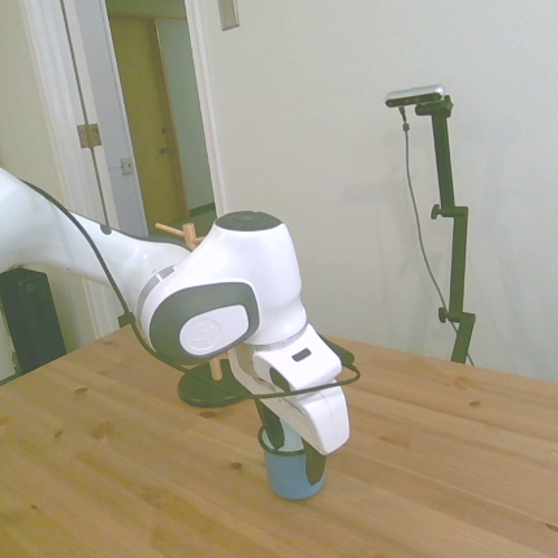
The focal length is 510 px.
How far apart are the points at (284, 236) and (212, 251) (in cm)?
7.5
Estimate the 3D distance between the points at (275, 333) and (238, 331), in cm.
5.5
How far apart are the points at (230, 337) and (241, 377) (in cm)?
19.2
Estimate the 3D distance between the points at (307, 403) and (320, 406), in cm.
1.4
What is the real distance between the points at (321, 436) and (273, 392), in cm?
8.8
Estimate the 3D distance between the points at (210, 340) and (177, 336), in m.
0.032
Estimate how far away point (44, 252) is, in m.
0.509
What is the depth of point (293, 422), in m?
0.580
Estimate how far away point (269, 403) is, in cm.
61.9
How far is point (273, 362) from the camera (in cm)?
53.8
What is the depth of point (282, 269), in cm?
51.8
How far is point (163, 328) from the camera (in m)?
0.477
